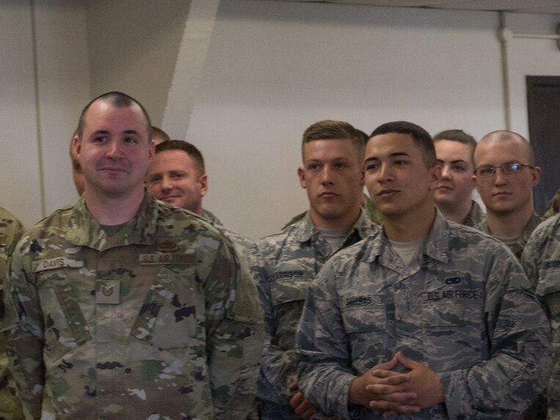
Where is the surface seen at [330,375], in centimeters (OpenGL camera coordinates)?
(15, -48, -359)

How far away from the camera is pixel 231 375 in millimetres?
3703

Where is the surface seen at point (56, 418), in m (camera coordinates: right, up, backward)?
(-0.65, -0.61, -3.57)

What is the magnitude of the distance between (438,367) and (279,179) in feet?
8.71

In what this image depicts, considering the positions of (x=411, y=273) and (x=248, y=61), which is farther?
(x=248, y=61)

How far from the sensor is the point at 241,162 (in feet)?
19.4

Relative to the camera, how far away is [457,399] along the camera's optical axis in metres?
3.39

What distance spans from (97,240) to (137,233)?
0.39 feet

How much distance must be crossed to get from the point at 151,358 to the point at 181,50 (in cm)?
184

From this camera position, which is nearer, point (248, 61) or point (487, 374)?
point (487, 374)

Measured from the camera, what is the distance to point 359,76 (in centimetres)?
635

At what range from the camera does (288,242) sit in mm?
4341

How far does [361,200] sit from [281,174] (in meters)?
1.66

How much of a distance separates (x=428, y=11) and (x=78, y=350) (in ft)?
12.0

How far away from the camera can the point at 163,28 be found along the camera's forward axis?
512 centimetres

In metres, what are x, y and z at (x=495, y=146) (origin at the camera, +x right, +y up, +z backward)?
(0.89, 0.26, -5.15)

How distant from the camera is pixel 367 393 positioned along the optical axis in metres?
3.42

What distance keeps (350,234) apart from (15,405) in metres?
1.36

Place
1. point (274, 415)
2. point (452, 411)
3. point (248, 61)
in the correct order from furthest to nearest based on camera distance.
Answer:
point (248, 61), point (274, 415), point (452, 411)

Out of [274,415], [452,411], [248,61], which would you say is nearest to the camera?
[452,411]

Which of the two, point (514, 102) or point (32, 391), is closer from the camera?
point (32, 391)

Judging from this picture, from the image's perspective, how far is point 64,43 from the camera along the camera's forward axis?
210 inches

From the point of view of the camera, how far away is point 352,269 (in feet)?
12.3
